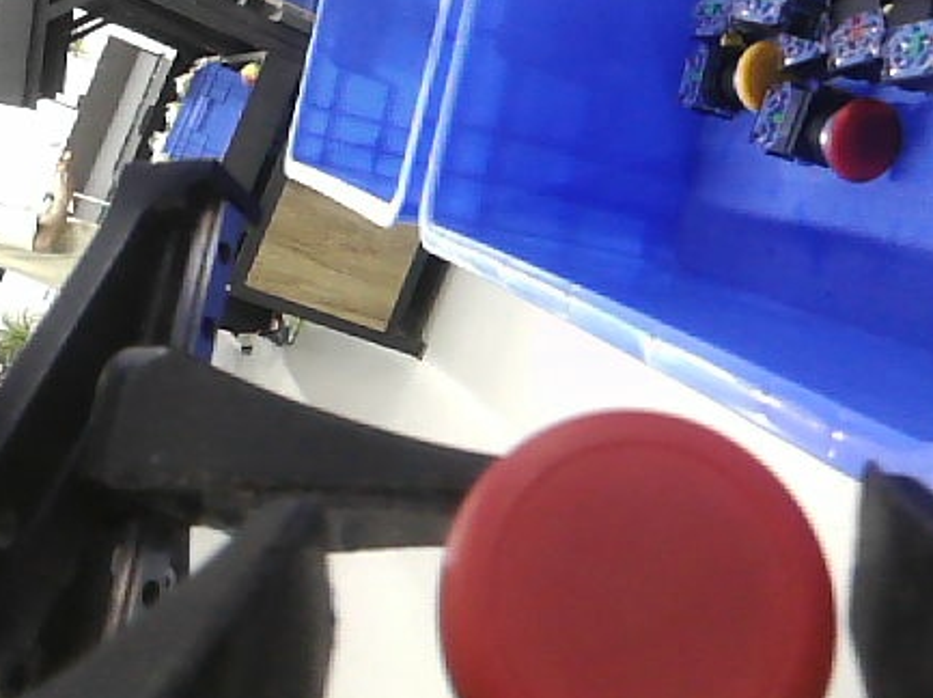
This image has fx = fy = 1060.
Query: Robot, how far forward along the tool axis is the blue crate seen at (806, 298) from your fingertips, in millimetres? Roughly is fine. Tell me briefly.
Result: 393 mm more.
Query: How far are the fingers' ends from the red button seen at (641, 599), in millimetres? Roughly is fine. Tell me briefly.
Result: 18 mm.
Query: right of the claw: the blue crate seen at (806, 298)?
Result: yes
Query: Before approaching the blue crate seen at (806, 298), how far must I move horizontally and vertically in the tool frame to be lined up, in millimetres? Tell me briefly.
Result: You'd move 112 mm to the right and 125 mm down.
